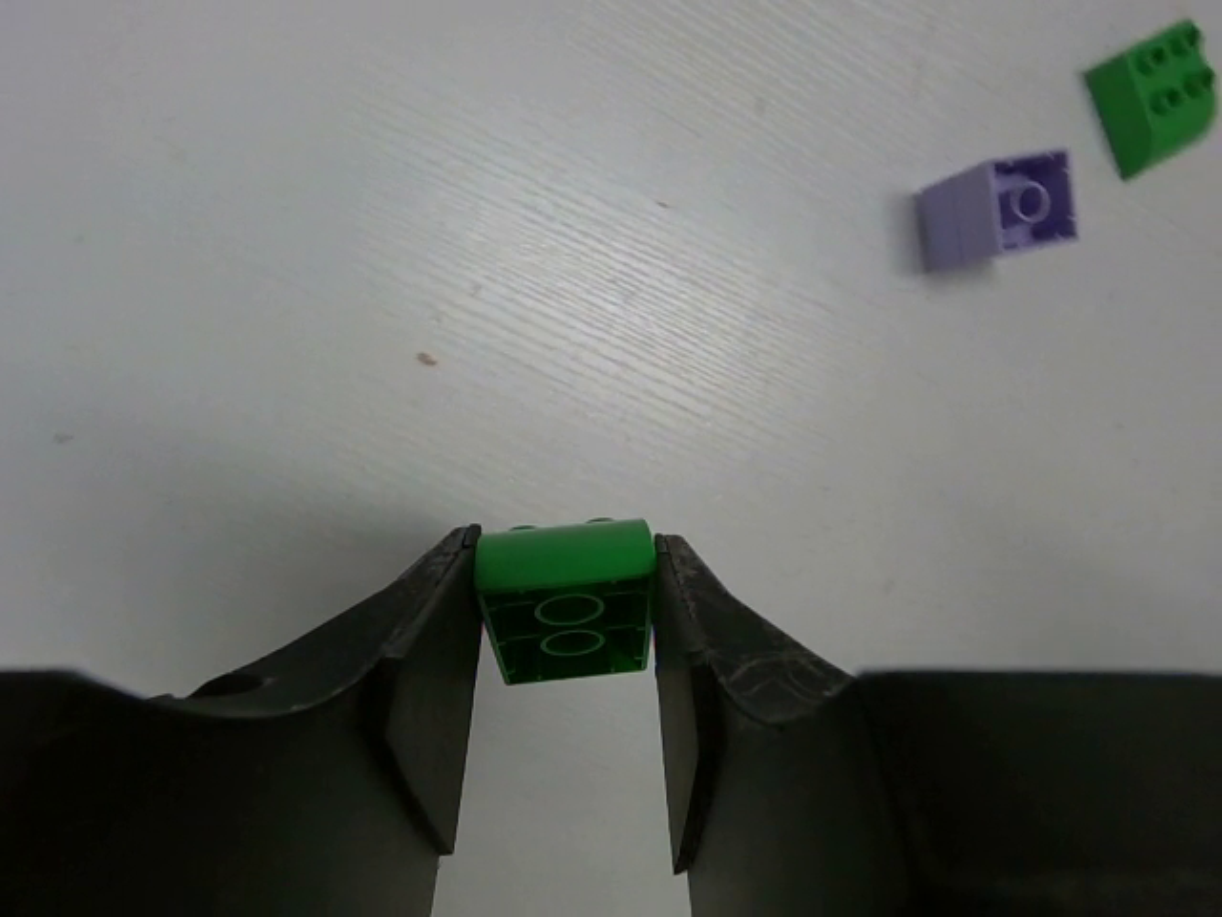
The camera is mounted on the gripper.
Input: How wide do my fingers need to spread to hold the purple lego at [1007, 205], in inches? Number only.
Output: 1.3
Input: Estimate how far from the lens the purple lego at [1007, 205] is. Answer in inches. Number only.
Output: 10.0
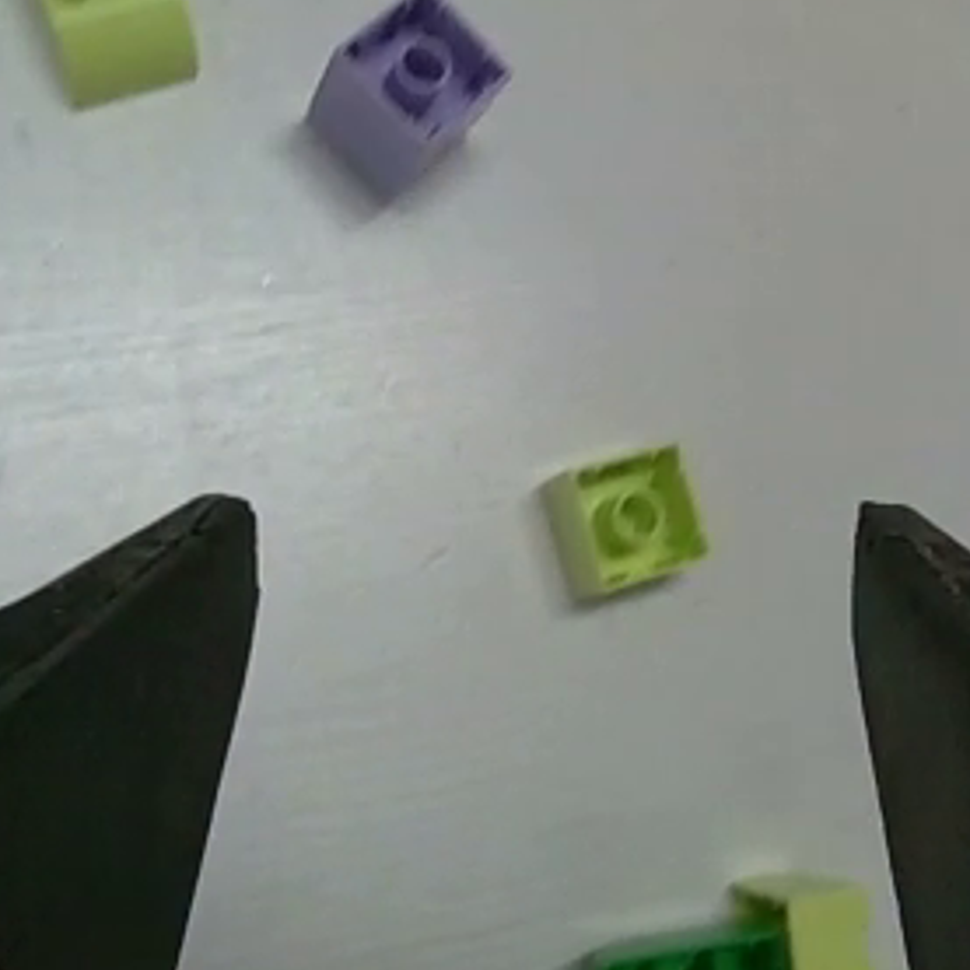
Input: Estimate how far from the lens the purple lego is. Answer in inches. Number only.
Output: 12.9
